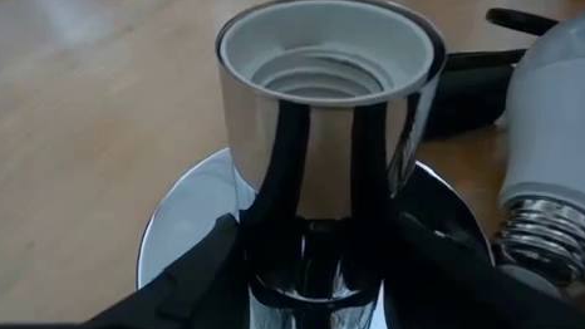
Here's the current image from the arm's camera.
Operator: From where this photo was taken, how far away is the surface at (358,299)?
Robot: approx. 95 millimeters
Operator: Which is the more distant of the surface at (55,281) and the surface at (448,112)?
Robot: the surface at (448,112)
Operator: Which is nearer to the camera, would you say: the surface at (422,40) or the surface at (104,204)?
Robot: the surface at (422,40)
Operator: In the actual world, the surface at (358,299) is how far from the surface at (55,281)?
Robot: approx. 100 millimeters
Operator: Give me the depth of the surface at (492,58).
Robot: approx. 182 millimeters
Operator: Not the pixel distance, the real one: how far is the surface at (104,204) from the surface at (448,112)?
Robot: approx. 146 millimeters
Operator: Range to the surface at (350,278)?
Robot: approx. 91 millimeters
